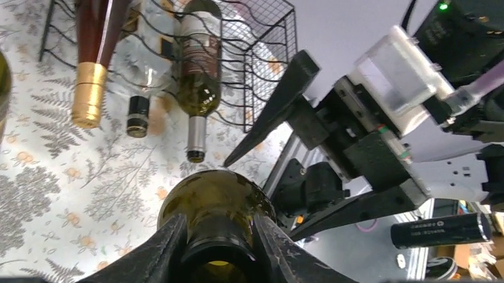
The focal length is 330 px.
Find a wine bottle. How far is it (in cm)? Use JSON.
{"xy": [198, 92], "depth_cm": 52.1}
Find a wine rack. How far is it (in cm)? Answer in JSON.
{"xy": [244, 9], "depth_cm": 75.2}
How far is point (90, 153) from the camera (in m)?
0.466
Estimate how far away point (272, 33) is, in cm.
75.6
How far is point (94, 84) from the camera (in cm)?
33.6
